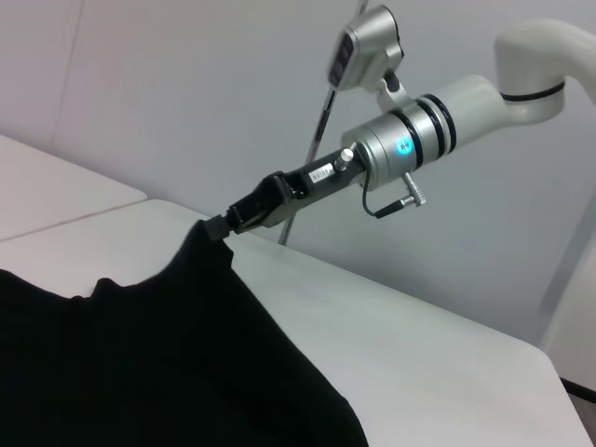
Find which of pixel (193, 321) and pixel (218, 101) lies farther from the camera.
Pixel (218, 101)
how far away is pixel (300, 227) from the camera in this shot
31.8 inches
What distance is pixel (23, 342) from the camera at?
15.1 inches
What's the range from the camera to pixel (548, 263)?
29.7 inches
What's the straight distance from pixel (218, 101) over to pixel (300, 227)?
8.3 inches
